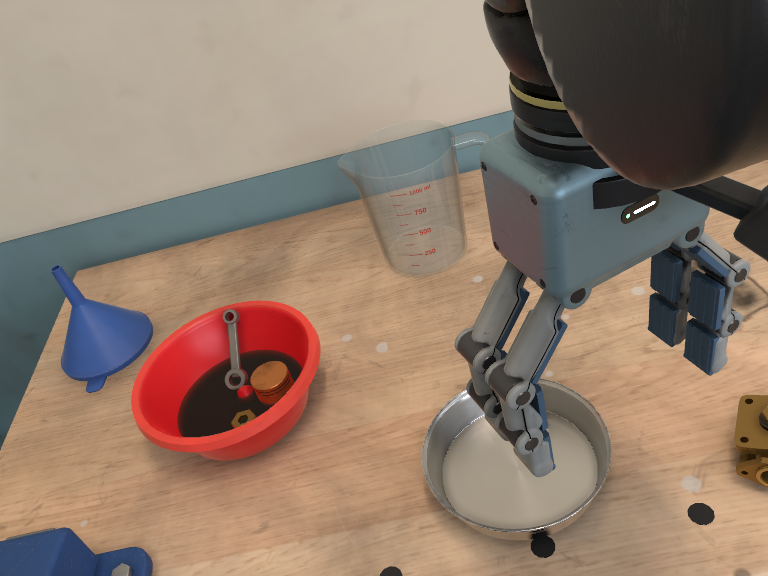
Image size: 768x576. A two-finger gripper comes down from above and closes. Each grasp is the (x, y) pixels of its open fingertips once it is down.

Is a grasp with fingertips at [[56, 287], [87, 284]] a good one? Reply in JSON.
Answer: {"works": true}

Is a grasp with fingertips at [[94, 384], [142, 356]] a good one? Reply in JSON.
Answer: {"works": false, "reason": "misses"}

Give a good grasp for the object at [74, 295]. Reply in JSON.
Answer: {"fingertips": [[45, 305], [95, 279]]}

